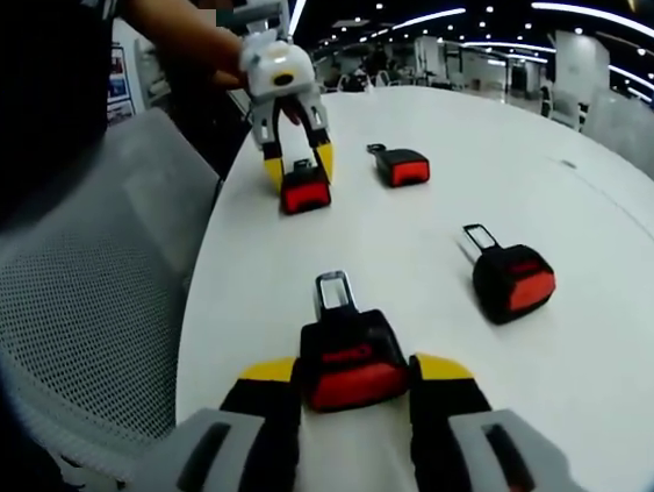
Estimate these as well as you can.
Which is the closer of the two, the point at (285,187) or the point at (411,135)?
The point at (285,187)

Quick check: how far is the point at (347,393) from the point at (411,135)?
Roughly 45.0 centimetres

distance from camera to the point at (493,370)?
Roughly 9.8 centimetres

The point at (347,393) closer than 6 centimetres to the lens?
No

